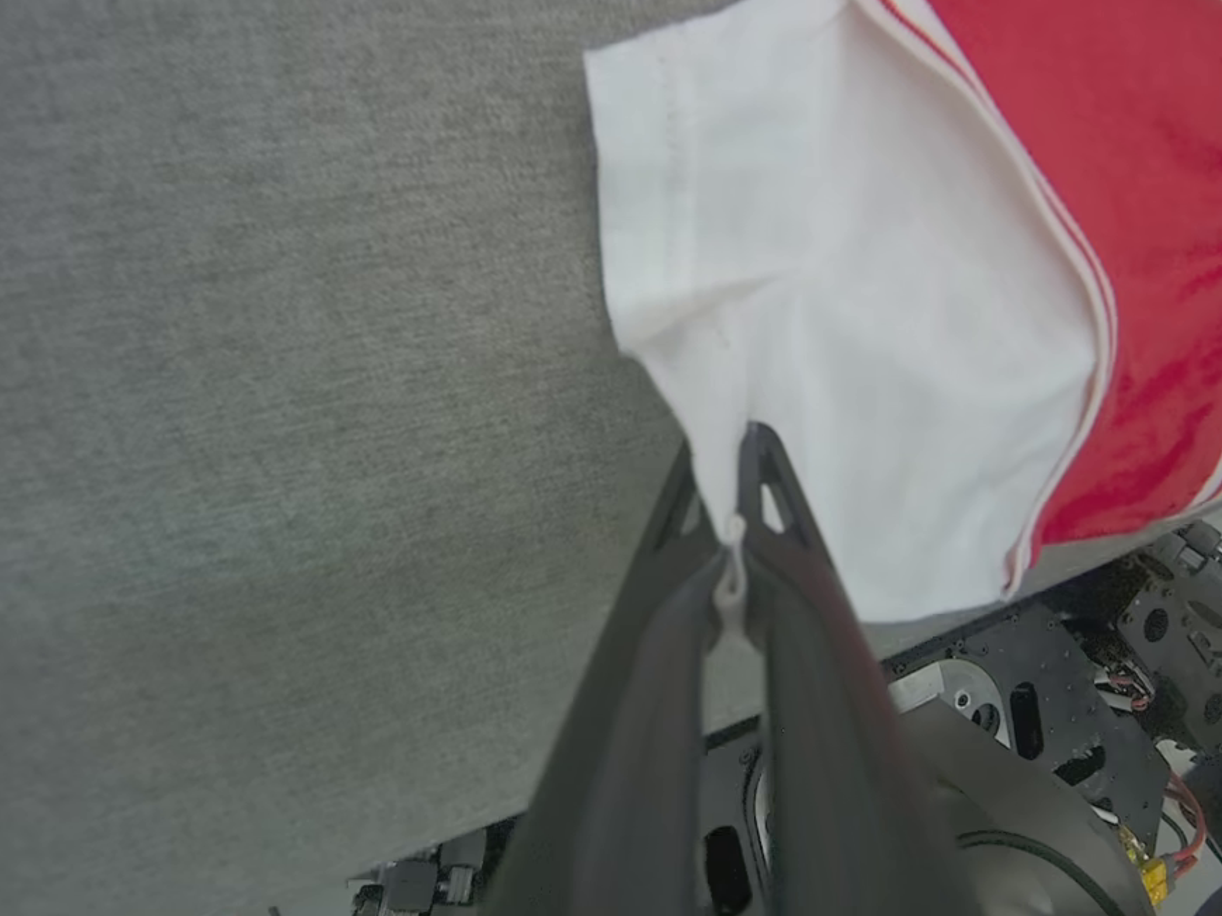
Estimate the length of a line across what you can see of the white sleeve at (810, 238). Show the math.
Actual size ≈ 14.4 cm
Opposite edges: (696, 20), (998, 596)
Size in the image = sqrt((998 - 696)^2 + (596 - 20)^2) = 650 px
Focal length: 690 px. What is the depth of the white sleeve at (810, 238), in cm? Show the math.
Depth = focal length * actual size / size in the image = 690 * 14.4 / 650 = 15.3 cm
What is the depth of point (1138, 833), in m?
0.50
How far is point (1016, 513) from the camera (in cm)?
16.4
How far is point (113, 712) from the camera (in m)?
0.12
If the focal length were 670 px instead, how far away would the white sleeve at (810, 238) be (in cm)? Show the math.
Depth = focal length * actual size / size in the image = 670 * 14.4 / 650 = 14.8 cm
